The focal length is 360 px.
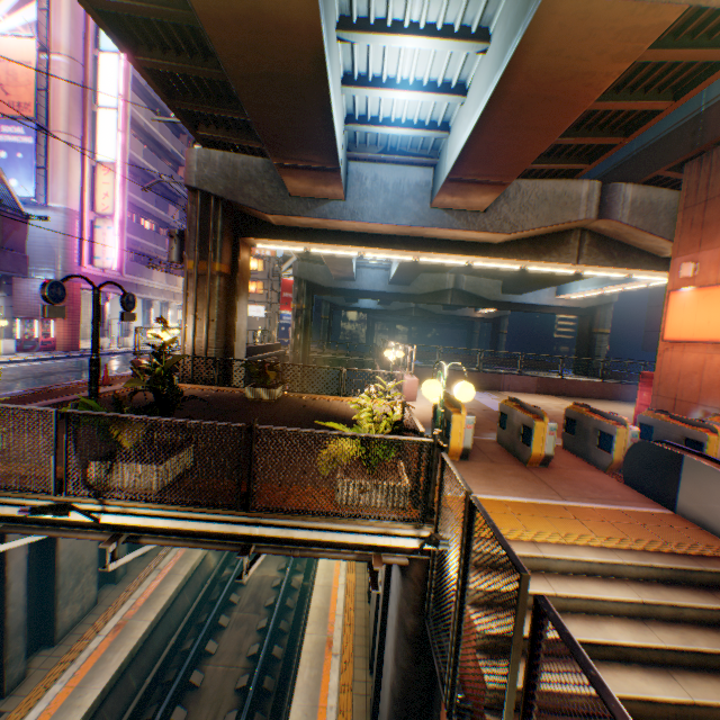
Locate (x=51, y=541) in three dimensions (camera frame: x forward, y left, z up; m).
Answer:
(9.24, 7.93, -4.66)

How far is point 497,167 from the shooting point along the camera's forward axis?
1039cm

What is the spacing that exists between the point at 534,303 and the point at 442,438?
32.6 metres

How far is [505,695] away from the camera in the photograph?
249cm

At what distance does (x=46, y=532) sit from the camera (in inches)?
210

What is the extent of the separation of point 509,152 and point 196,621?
680 inches

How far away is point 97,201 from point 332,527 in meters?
28.8

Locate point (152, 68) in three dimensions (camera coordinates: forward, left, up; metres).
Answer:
(9.58, 5.52, 7.77)

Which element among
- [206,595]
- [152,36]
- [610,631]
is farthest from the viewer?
[206,595]

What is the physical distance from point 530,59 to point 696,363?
9735mm

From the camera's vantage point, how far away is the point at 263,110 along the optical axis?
858 centimetres

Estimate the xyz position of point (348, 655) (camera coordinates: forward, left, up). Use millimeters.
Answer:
(9867, 324, -8094)

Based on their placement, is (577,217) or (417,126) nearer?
(417,126)

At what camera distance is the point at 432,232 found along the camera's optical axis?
47.3 feet

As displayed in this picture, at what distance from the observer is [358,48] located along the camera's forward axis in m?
8.54

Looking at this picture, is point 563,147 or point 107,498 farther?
point 563,147

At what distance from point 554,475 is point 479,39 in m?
9.33

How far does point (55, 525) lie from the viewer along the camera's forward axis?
5.13m

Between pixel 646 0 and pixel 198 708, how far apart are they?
16.2 m

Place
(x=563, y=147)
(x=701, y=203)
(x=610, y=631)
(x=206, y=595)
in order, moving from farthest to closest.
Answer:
(x=206, y=595)
(x=563, y=147)
(x=701, y=203)
(x=610, y=631)

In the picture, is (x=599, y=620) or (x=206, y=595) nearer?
(x=599, y=620)

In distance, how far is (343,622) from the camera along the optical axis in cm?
1097

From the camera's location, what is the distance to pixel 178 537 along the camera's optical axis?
16.8ft
